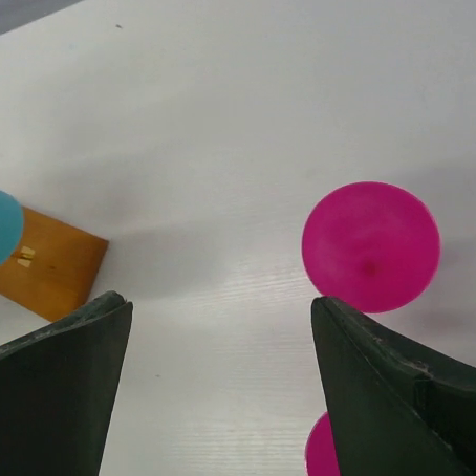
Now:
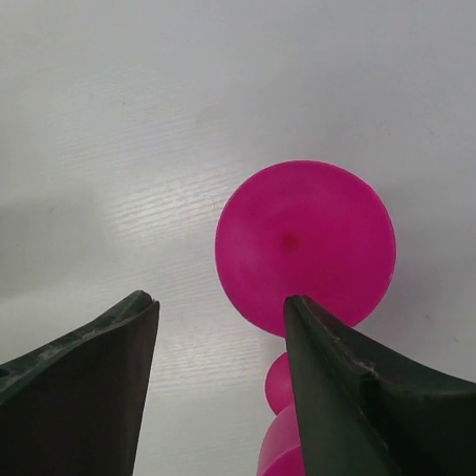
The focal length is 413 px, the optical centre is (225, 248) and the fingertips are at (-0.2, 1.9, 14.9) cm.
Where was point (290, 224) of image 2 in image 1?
[366, 245]
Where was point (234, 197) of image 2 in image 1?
[318, 210]
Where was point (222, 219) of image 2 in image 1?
[309, 230]
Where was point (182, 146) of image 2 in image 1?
[290, 196]
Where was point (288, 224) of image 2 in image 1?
[365, 245]
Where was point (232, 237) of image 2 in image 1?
[318, 248]
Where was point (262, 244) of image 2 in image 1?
[344, 262]
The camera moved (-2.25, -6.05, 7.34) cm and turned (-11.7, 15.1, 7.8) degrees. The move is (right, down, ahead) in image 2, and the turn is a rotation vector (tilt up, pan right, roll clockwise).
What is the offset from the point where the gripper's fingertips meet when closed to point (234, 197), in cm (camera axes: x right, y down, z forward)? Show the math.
In image 1: (318, 210)
Lens distortion: small
With the camera's turn undone = (318, 210) rotated by (11.7, -15.1, -7.8) degrees = (197, 118)
Shift in y = 118 − 197 = -79 px
Pixels from centre = 118 − 248 = -130 px
Depth = (focal length × move down − pixels from centre × move ahead) ÷ shift = (413 × (-6.05) − (-130) × 7.34) ÷ (-79) = (-2498.65 − (-954.2)) ÷ (-79) = -1544.45 ÷ (-79) = 19.6 cm
Right of the camera = (x − centre x) × depth ÷ focal length = (234 − 225) × 19.6 ÷ 413 = 0.4 cm
Down from the camera = (y − centre y) × depth ÷ focal length = (197 − 248) × 19.6 ÷ 413 = -2.4 cm
From the fingertips = (right, down, depth) − fingertips = (0.4, -2.4, 19.6) − (-0.2, 1.9, 14.9) = (0.6, -4.3, 4.7) cm
Between the fingers? no
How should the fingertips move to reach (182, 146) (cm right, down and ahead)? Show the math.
In image 1: (290, 196)
Lens distortion: small
With the camera's turn undone = (290, 196) rotated by (11.7, -15.1, -7.8) degrees = (167, 106)
Shift in y = 106 − 146 = -40 px
Pixels from centre = 106 − 248 = -142 px
Depth = (focal length × move down − pixels from centre × move ahead) ÷ shift = (413 × (-6.05) − (-142) × 7.34) ÷ (-40) = (-2498.65 − (-1042.28)) ÷ (-40) = -1456.37 ÷ (-40) = 36.4 cm
Right of the camera = (x − centre x) × depth ÷ focal length = (182 − 225) × 36.4 ÷ 413 = -3.8 cm
Down from the camera = (y − centre y) × depth ÷ focal length = (146 − 248) × 36.4 ÷ 413 = -9.0 cm
From the fingertips = (right, down, depth) − fingertips = (-3.8, -9.0, 36.4) − (-0.2, 1.9, 14.9) = (-3.6, -10.9, 21.5) cm
Between the fingers? no
